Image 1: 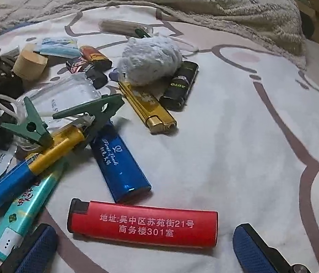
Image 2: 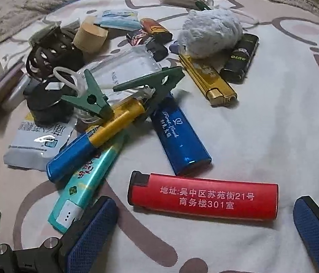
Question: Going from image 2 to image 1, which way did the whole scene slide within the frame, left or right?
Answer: Left

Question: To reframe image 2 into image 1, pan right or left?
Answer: Right

